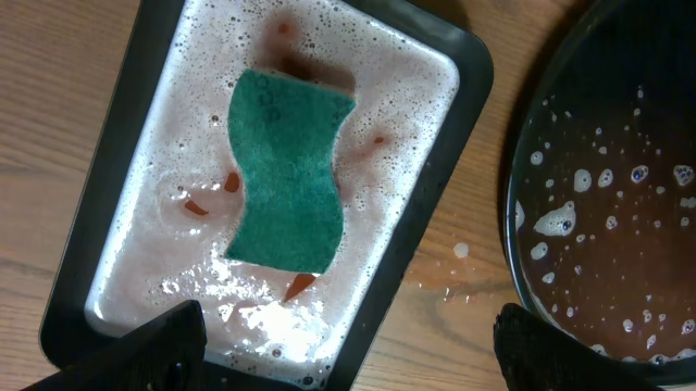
Operator: How far from the tips of my gripper is the small tray at column 71, row 340? (Unit: inches)
Robot: 8.4
Operator: By how much should the gripper move forward to bring its tips level with the green sponge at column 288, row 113? (Unit: inches)
Robot: 5.0
Operator: Estimate the sideways and vertical offset of the green sponge from the gripper's line of sight. (Unit: inches) Use signs: + is right and down.
Robot: [-1.3, -1.1]
